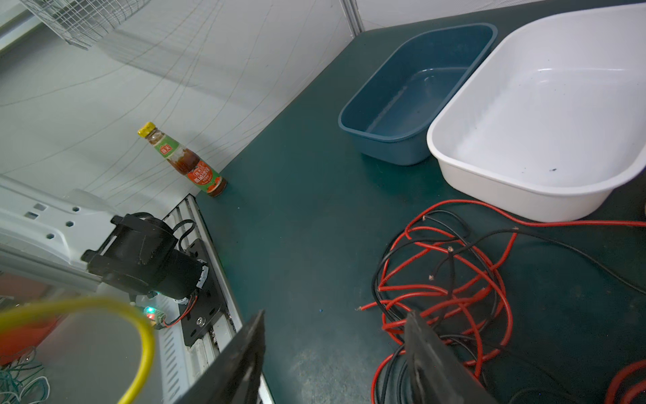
range to the spot at (106, 261): 0.269 m.
the spot at (595, 32) depth estimate: 0.262 m.
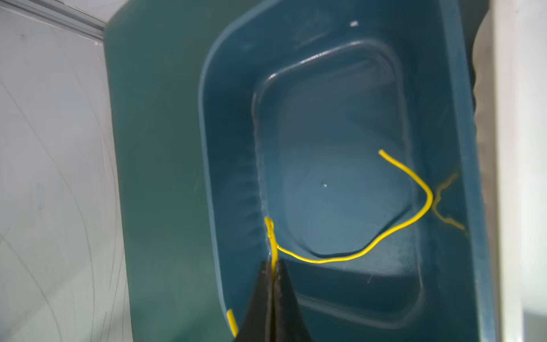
range to the spot at (58, 81): 0.365 m.
the spot at (399, 25) depth estimate: 0.117 m.
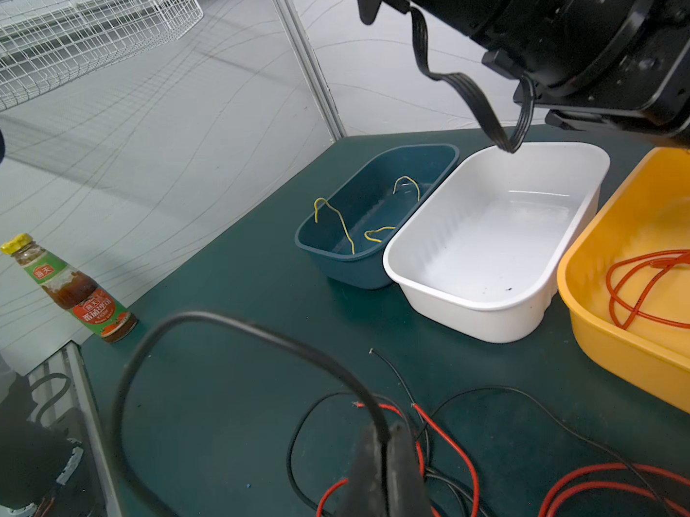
range to the spot at (680, 160): 0.275 m.
the spot at (608, 267) depth estimate: 0.268 m.
